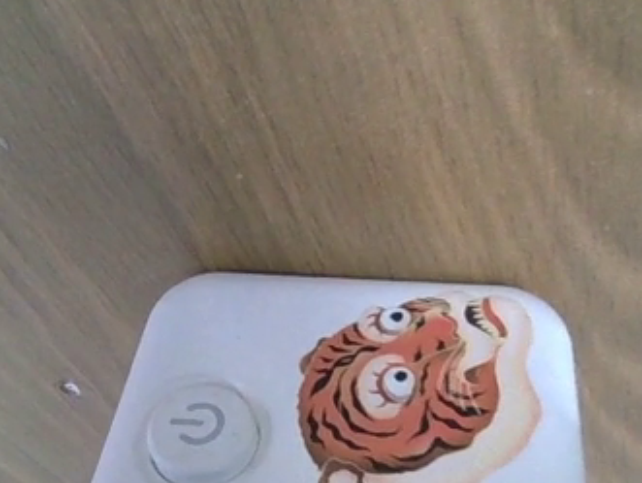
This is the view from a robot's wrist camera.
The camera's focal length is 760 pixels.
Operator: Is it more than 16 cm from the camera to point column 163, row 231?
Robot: no
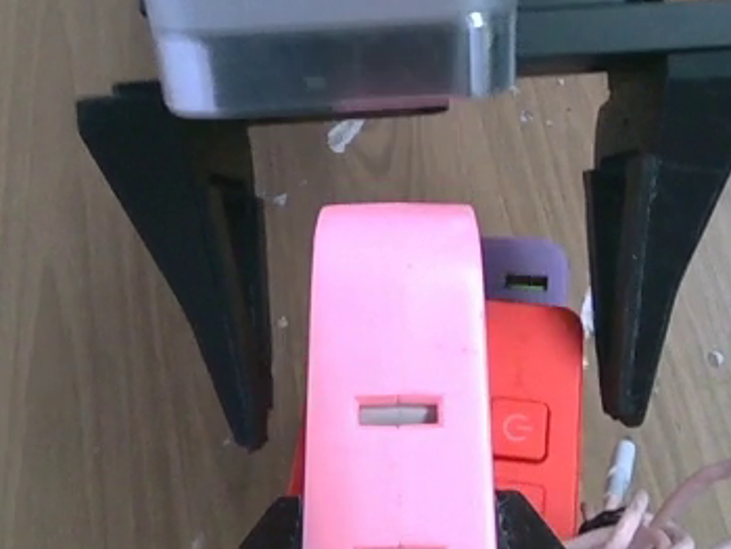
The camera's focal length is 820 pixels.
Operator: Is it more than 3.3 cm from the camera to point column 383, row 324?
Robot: yes
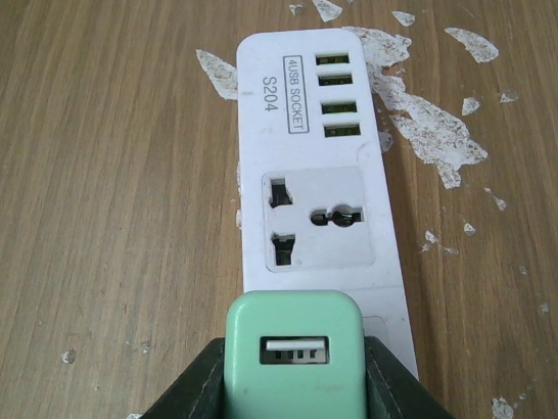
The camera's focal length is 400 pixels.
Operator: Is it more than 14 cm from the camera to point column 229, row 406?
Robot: no
